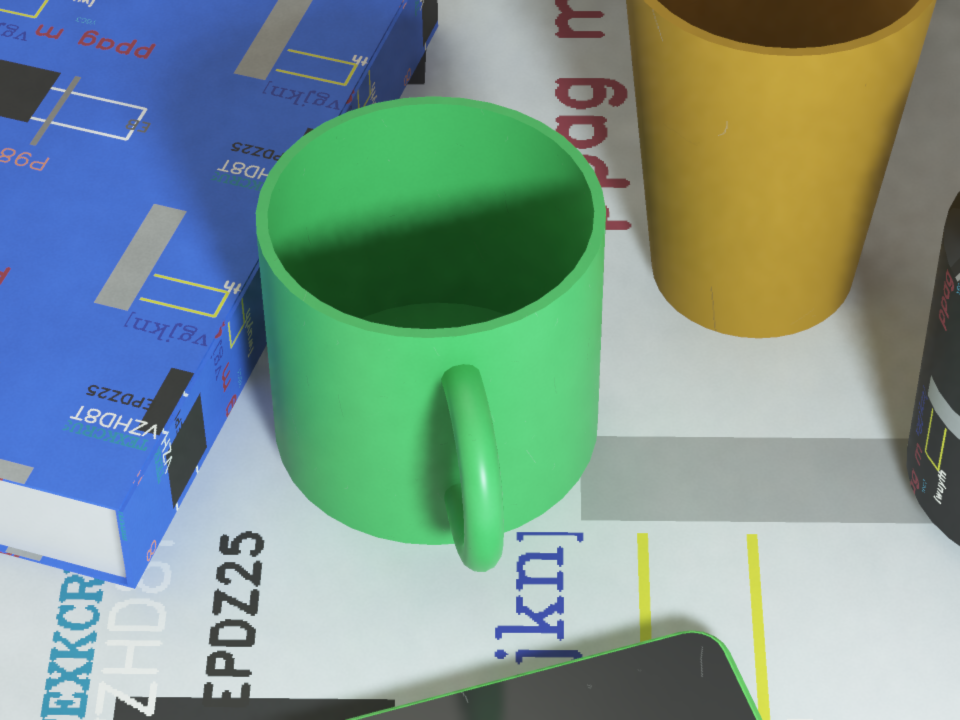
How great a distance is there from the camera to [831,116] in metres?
0.680

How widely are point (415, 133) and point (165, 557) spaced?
131 millimetres

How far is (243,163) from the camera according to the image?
0.756 m

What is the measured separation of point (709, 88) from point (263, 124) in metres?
0.152

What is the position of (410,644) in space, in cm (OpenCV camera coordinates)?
(-1.8, 7.3, 67.8)

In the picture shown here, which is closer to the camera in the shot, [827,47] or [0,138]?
[827,47]

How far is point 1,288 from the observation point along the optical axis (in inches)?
28.42

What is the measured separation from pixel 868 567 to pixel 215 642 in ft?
0.562

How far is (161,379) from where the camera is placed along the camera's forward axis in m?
0.698

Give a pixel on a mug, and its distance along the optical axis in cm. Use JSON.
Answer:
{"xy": [433, 258], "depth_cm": 74.3}

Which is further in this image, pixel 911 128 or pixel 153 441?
pixel 911 128

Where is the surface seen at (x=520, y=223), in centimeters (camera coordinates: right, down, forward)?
(1.1, -3.7, 72.3)

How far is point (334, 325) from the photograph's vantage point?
2.129 feet

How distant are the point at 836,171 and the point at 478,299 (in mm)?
114

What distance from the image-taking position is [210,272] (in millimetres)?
726

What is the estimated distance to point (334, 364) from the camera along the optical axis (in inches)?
25.97

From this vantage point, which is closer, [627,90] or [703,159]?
[703,159]

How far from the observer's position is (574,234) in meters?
0.704
